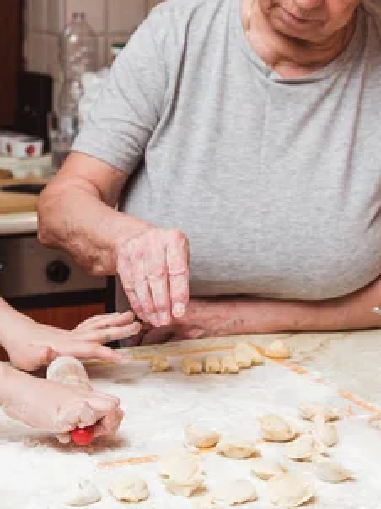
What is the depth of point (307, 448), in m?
1.126
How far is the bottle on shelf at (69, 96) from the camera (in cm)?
275.2
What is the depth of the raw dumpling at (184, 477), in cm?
104.6
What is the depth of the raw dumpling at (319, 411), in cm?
120.8
